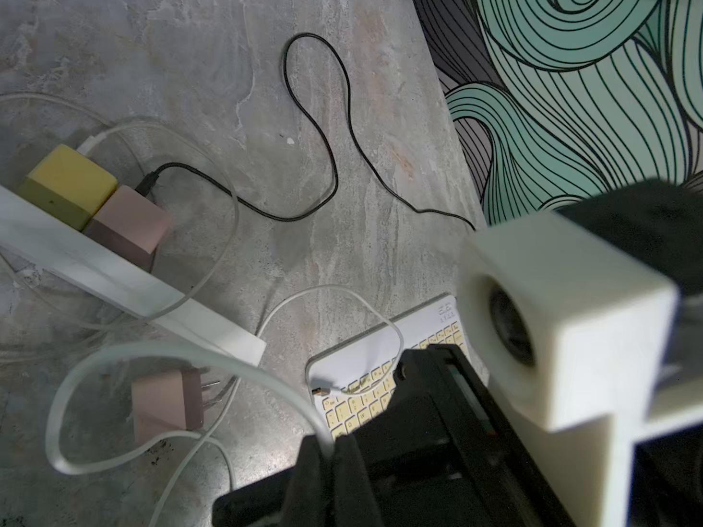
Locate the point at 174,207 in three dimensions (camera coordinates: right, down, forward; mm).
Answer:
(-151, -45, 264)

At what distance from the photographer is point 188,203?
271 mm

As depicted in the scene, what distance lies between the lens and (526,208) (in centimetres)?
57.9

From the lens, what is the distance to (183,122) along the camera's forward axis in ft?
0.920

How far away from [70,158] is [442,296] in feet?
1.357

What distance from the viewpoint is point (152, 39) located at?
27.5 cm

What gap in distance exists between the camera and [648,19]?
418 mm

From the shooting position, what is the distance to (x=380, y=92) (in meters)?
0.444

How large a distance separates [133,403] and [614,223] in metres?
0.265

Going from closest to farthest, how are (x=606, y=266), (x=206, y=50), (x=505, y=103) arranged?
(x=606, y=266), (x=206, y=50), (x=505, y=103)

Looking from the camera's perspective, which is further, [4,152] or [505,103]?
[505,103]

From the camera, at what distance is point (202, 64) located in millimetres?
300

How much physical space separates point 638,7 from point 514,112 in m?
0.160

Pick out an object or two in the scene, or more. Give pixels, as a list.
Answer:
- white cable [188,352]

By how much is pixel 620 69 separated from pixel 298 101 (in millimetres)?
416

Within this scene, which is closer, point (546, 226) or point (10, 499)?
point (546, 226)

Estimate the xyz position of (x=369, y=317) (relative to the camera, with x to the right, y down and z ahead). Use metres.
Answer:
(0.019, 0.058, 0.371)

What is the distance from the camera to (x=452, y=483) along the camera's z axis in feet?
0.333
